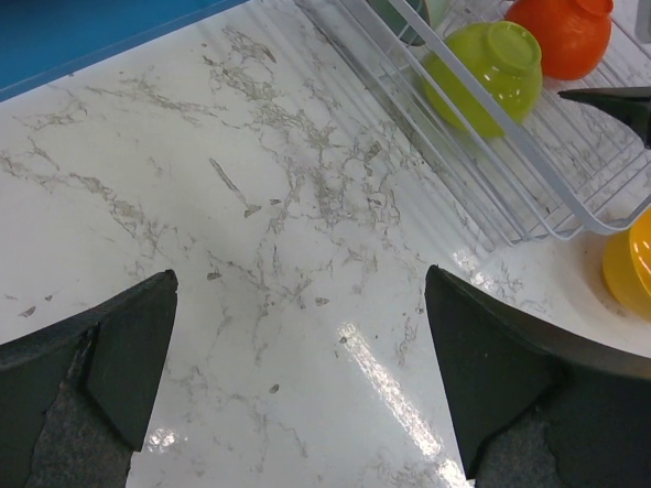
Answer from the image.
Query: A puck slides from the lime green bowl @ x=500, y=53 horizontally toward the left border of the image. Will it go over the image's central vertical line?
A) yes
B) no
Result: A
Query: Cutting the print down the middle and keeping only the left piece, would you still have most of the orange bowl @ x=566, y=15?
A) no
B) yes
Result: A
